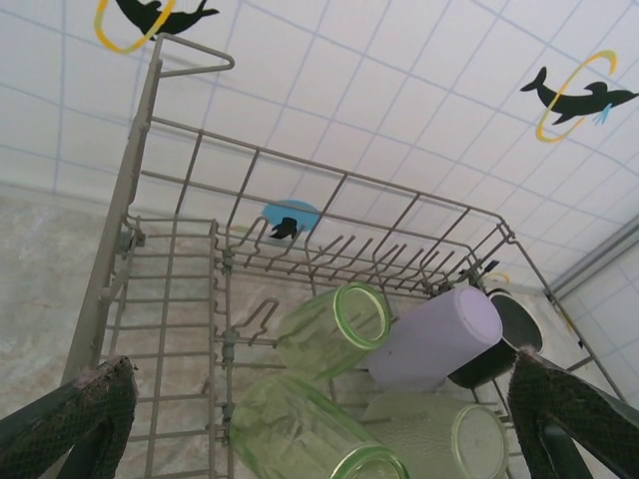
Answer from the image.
(1) Given pixel (538, 144) and pixel (452, 434), return the one closer to the camera.
Solution: pixel (452, 434)
(2) Given pixel (305, 385) and pixel (256, 51), return the one closer to the camera.
Solution: pixel (305, 385)
(3) Find the distance between pixel (49, 323) and the camera.
Solution: approx. 36.4 cm
